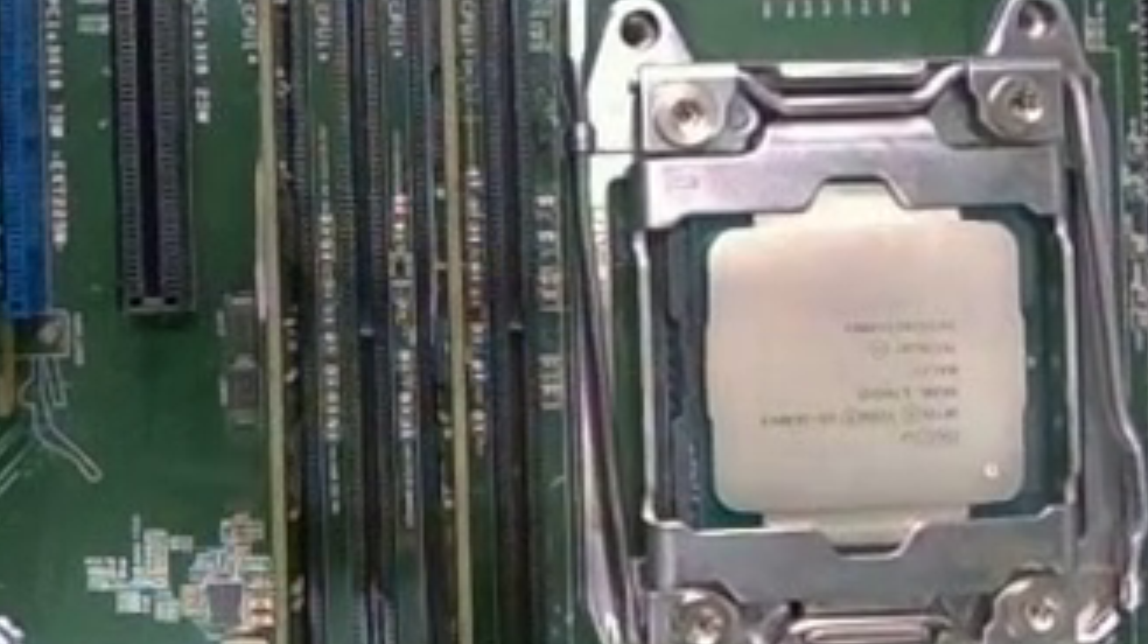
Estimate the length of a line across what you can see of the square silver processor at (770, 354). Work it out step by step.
Actual span ≈ 7.6 cm
Edge pixels: (574, 362), (1123, 342)
Span in the image = √((1123 - 574)² + (362 - 342)²) = 549 px
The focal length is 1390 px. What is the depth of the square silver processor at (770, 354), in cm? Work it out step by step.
Distance from the camera = focal length · actual span / span in the image = 1390 · 7.6 / 549 = 19.2 cm
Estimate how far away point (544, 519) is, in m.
0.19
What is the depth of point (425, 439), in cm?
19.2
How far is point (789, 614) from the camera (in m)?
0.19
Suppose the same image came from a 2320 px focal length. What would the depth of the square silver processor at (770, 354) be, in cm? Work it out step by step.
Distance from the camera = focal length · actual span / span in the image = 2320 · 7.6 / 549 = 32.1 cm
